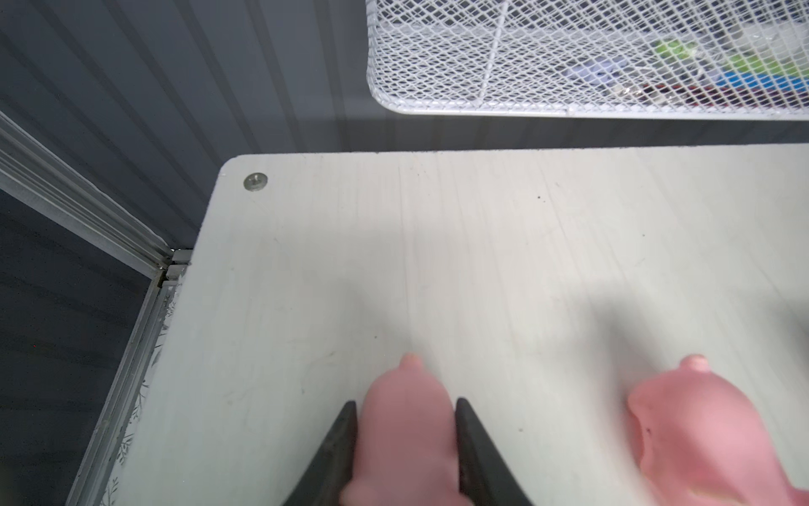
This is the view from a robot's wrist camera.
(1) By how much, and which way, is the pink pig seen at (706, 454) off to the side of the gripper?
Solution: Right: 0.086m
